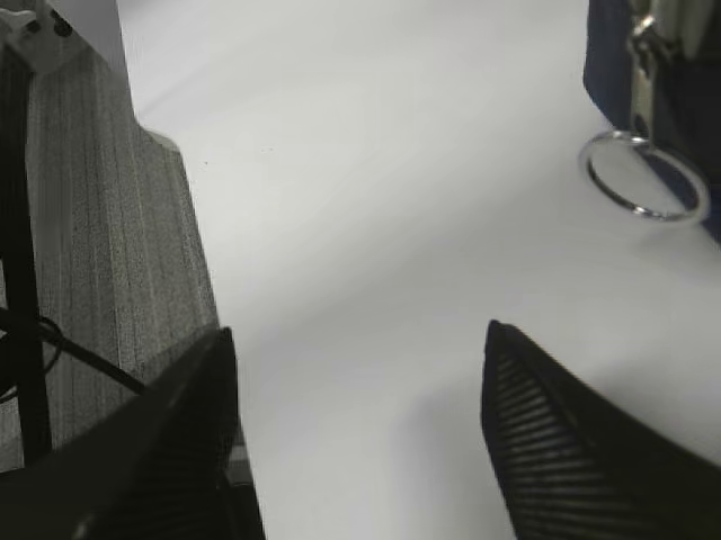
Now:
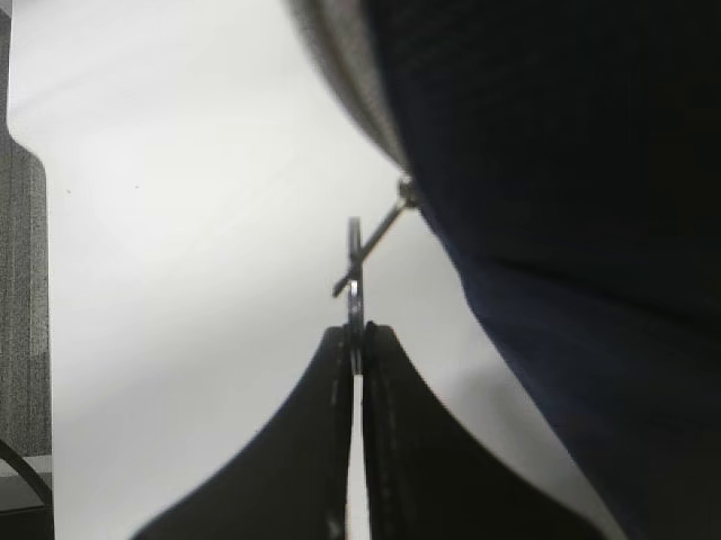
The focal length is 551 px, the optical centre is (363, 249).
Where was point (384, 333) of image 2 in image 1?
on the gripper
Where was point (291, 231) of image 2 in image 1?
[428, 167]
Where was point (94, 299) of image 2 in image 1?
[247, 249]
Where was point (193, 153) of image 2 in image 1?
[318, 115]
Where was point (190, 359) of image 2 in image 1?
[350, 288]
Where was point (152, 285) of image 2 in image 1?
[301, 230]
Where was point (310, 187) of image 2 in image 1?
[440, 126]
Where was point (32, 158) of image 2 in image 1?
[165, 141]
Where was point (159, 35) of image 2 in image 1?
[266, 21]
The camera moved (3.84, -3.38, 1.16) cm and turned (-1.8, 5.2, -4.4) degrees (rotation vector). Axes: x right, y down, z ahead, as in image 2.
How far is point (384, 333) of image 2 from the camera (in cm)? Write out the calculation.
In image 1: it moves with the camera, so can't triangulate
Depth ≈ 11.2 cm
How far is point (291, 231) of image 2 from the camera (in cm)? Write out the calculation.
In image 1: (428, 167)
Lens distortion: small
Corrected for the turn = (428, 167) rotated by (1.8, -5.2, 4.4) degrees = (385, 153)
Shift in x = 385 − 291 = 94 px
Pixels from centre = 385 − 363 = 22 px
Depth = (focal length × move right − pixels from centre × move ahead) ÷ shift = (551 × 3.84 − 22 × 1.16) ÷ 94 = (2115.84 − 25.52) ÷ 94 = 2090.32 ÷ 94 = 22.2 cm
